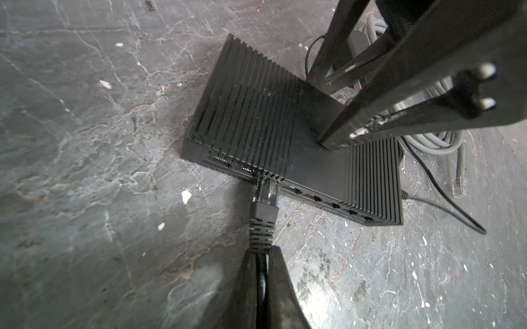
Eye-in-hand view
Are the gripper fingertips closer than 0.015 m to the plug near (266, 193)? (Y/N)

N

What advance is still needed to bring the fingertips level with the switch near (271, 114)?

About 41 mm along the axis.

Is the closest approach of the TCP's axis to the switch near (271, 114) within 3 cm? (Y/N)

N

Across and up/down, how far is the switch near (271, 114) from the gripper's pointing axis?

The gripper should go 6 mm right and 61 mm up.

